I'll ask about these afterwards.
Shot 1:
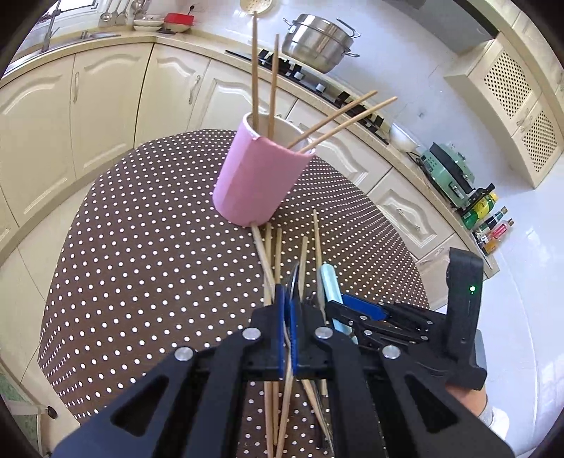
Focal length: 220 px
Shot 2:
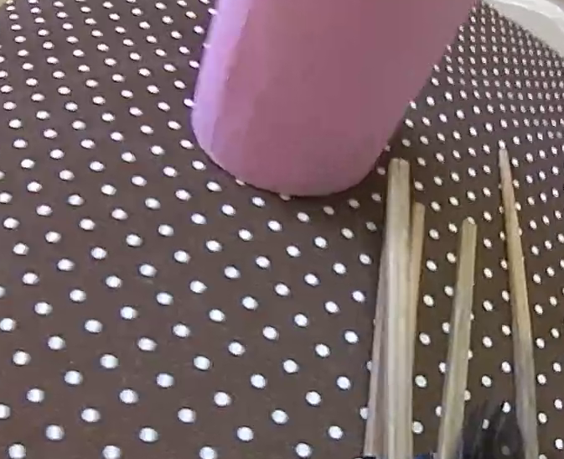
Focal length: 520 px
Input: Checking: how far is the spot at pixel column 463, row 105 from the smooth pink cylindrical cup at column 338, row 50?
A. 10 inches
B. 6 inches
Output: B. 6 inches
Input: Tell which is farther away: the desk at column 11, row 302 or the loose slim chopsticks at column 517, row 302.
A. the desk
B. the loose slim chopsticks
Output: B. the loose slim chopsticks
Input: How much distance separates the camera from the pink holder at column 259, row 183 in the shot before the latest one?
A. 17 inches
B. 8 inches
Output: B. 8 inches
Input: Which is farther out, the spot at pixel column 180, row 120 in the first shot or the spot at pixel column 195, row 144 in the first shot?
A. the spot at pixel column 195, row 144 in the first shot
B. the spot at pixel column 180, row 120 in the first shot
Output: B. the spot at pixel column 180, row 120 in the first shot
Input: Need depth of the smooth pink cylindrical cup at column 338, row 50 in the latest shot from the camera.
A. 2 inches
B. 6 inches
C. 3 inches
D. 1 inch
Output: B. 6 inches
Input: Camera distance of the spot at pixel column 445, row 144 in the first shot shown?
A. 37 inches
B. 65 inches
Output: A. 37 inches
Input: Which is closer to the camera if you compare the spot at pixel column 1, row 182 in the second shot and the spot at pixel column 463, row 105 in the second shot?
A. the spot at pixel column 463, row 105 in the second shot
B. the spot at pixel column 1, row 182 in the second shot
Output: B. the spot at pixel column 1, row 182 in the second shot
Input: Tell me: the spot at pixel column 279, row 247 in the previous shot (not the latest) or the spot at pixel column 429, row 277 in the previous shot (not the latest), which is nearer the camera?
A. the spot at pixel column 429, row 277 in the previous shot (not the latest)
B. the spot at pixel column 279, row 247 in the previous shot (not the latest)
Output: B. the spot at pixel column 279, row 247 in the previous shot (not the latest)
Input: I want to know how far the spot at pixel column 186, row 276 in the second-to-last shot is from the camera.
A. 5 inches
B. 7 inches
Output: B. 7 inches
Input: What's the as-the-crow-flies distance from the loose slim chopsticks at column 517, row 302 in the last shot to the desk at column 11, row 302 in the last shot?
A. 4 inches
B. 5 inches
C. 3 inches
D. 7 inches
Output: D. 7 inches
